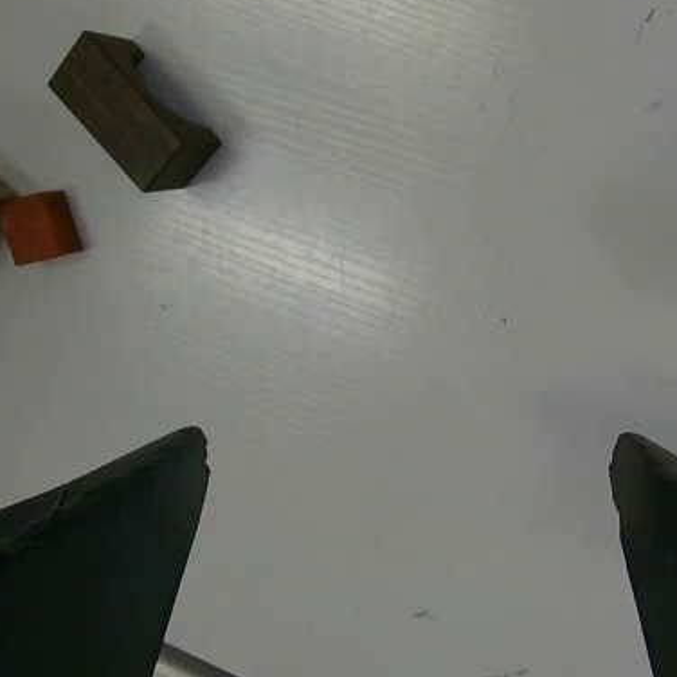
### Slicing the image top to bottom at a point between the small reddish block @ <40, 227> and the dark brown block @ <159, 146>, would the small reddish block @ <40, 227> be in the right or left half?
left

### If the dark brown block @ <159, 146> tows the small reddish block @ <40, 227> behind it, which way is the pair heading in the image, right or left?
right

